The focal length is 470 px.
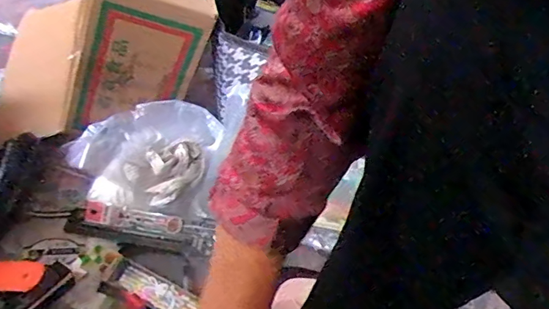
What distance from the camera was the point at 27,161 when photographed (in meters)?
0.536

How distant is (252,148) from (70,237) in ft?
1.048

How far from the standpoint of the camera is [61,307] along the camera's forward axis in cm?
47.2

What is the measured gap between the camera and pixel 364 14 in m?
0.201

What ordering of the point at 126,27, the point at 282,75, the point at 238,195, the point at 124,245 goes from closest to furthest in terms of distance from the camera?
the point at 282,75
the point at 238,195
the point at 126,27
the point at 124,245

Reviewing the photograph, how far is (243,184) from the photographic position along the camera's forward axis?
307 mm

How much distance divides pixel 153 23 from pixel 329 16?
324mm

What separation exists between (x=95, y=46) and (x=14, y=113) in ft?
0.727

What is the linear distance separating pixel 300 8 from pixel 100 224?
40.2 cm

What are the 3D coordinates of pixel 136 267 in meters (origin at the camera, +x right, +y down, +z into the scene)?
(-0.149, 0.121, 0.506)

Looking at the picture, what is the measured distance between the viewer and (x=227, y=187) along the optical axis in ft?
1.052

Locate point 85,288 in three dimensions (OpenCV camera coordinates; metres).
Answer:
(-0.198, 0.140, 0.491)

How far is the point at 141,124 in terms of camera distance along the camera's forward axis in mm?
568

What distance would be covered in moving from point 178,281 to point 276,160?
0.940 feet

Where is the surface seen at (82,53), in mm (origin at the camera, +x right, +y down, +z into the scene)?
(-204, -108, 499)

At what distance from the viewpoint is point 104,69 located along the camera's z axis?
1.691 ft

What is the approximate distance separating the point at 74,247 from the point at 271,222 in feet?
1.011

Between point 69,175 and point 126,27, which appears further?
point 69,175

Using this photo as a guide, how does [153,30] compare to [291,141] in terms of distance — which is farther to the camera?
[153,30]

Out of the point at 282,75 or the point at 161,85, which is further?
the point at 161,85

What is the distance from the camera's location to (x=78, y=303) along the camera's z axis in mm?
485

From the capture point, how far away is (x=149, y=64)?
0.526 m

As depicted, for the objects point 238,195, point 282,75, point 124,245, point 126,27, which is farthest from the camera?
point 124,245
